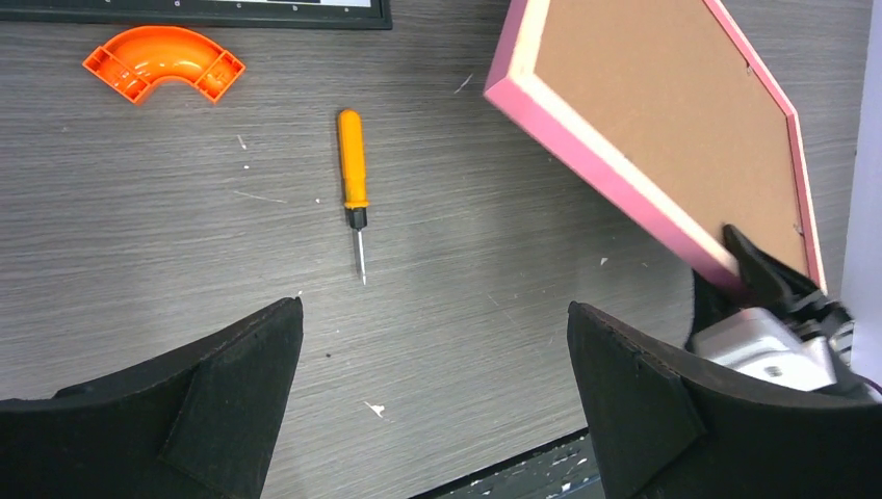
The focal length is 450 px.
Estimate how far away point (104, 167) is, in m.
0.288
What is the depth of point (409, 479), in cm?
42.3
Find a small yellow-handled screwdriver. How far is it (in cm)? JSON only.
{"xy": [354, 163], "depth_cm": 34.1}
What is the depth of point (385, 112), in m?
0.361
